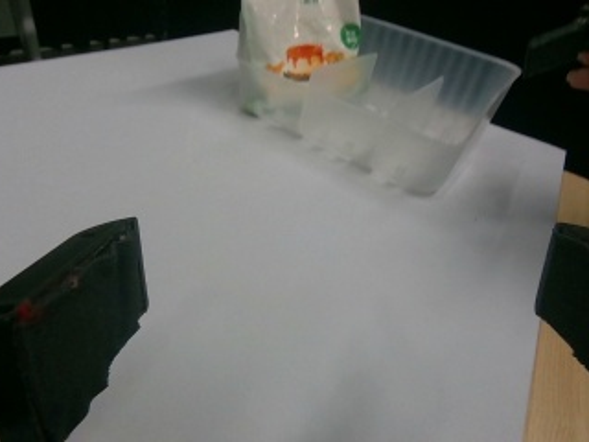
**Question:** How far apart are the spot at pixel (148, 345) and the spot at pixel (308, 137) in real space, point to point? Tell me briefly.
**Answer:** Straight line: 9.3 inches.

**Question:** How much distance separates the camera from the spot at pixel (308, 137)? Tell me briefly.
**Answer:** Estimated at 14.3 inches.

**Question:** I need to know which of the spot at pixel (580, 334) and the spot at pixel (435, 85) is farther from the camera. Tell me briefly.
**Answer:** The more distant is the spot at pixel (435, 85).

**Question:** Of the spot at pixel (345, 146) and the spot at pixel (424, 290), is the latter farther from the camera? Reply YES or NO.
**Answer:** NO

